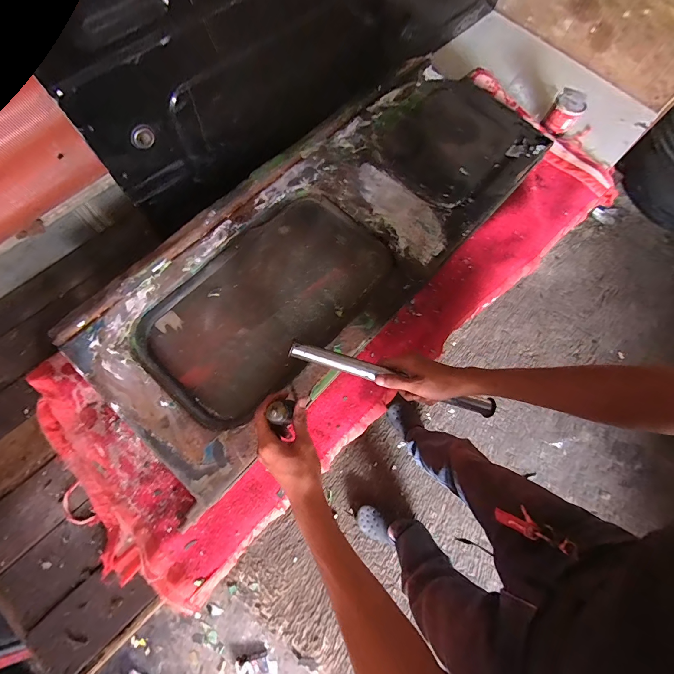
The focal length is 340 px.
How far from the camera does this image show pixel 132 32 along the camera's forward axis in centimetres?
42.8

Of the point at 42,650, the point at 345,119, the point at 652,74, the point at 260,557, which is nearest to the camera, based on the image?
the point at 42,650

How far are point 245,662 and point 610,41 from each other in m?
2.061

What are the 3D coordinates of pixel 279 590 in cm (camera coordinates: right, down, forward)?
(-18.6, 81.7, 109.3)

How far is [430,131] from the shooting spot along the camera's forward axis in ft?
2.439

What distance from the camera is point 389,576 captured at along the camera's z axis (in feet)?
3.661

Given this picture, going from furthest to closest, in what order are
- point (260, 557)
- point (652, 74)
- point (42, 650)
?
1. point (260, 557)
2. point (652, 74)
3. point (42, 650)

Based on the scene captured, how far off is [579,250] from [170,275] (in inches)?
65.51

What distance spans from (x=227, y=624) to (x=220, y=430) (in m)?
1.009

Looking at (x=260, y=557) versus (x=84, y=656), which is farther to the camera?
(x=260, y=557)

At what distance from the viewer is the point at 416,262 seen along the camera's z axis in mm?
642

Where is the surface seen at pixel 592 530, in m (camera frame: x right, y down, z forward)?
(0.368, 0.278, 0.489)

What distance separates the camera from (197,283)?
2.005 ft

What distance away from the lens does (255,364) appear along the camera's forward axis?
0.598 meters

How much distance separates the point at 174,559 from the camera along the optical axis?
53.5 centimetres

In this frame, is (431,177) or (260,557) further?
(260,557)

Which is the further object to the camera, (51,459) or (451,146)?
(451,146)

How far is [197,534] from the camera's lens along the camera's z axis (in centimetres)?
55.0

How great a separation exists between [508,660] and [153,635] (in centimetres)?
118.2

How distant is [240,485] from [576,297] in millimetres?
1528

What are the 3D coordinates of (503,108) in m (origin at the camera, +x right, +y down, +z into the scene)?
(0.383, -0.525, 0.781)

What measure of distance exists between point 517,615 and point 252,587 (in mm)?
926

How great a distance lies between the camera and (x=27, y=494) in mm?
569
